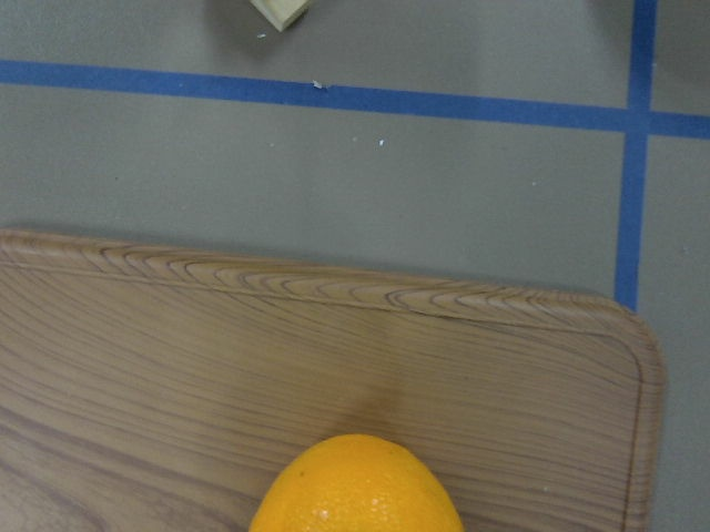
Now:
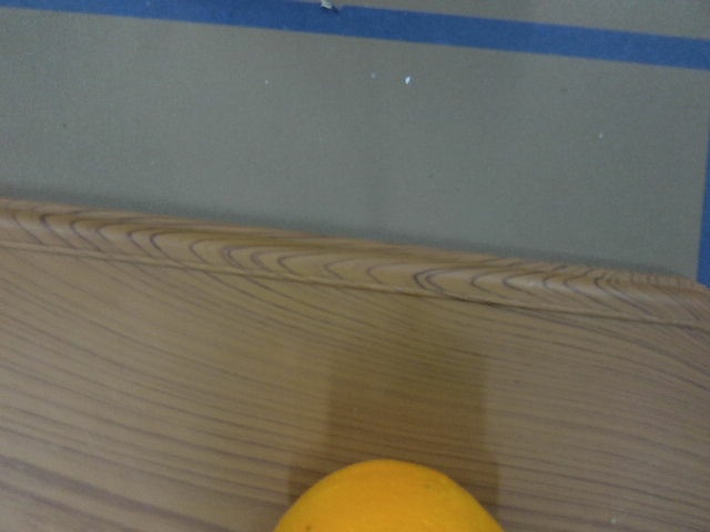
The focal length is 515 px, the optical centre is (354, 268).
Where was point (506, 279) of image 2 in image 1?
[457, 298]
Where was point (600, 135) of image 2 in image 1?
[534, 184]
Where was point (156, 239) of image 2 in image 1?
[189, 268]
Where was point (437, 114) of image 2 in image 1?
[405, 169]
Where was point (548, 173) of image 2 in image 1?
[493, 214]
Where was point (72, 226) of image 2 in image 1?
[125, 258]
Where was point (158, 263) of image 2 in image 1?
[189, 286]
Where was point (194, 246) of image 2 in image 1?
[217, 273]
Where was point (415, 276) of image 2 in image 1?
[386, 295]
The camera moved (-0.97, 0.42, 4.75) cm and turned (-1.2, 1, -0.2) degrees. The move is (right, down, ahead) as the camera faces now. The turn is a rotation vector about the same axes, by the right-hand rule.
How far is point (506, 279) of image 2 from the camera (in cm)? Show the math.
In image 1: (457, 298)
Lens distortion: small
Without the rotation = (457, 298) rotated by (1.2, -1, 0.2) degrees = (447, 287)
Disparity in x = 447 - 506 = -59 px
Pixels from centre = 447 - 354 = 93 px
Depth = (focal length × move right - pixels from centre × move ahead) / disparity = (515 × (-0.97) - 93 × 4.75) / (-59) = (-499.55 - 441.75) / (-59) = -941.3 / (-59) = 16.0 cm
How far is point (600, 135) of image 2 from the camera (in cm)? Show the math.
In image 1: (534, 184)
Lens distortion: small
Without the rotation = (534, 184) rotated by (1.2, -1, 0.2) degrees = (525, 174)
Disparity in x = 525 - 600 = -75 px
Pixels from centre = 525 - 354 = 171 px
Depth = (focal length × move right - pixels from centre × move ahead) / disparity = (515 × (-0.97) - 171 × 4.75) / (-75) = (-499.55 - 812.25) / (-75) = -1311.8 / (-75) = 17.5 cm
